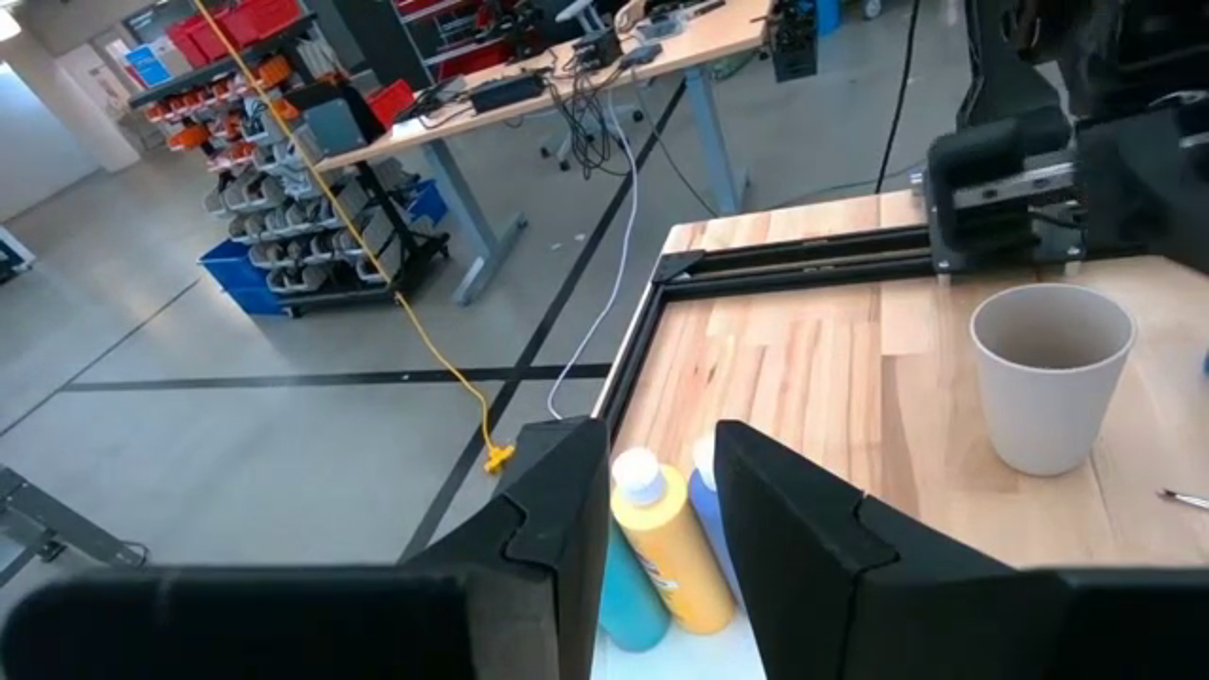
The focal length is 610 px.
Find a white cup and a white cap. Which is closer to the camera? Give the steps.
White cup: pixel (1051, 331), depth ≈ 41.1 cm
White cap: pixel (635, 465), depth ≈ 35.6 cm
Depths: 35.6 < 41.1
Closer: white cap
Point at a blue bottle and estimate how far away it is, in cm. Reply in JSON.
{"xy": [635, 620], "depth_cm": 41.3}
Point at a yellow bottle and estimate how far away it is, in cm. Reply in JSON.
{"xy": [652, 510], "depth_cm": 35.8}
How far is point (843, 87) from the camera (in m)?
3.179
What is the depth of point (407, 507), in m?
1.865
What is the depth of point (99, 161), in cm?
516.4
